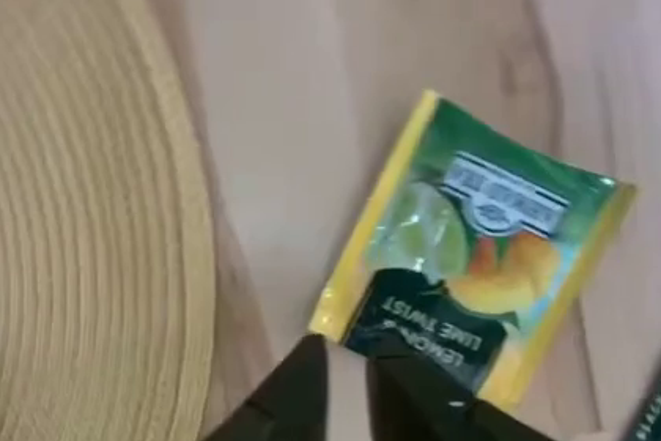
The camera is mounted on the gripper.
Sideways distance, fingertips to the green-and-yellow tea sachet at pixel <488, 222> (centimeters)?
right 4.1
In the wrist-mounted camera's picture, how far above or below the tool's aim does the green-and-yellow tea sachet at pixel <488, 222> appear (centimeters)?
up 1.9
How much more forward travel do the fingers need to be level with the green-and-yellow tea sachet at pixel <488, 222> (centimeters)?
4.4
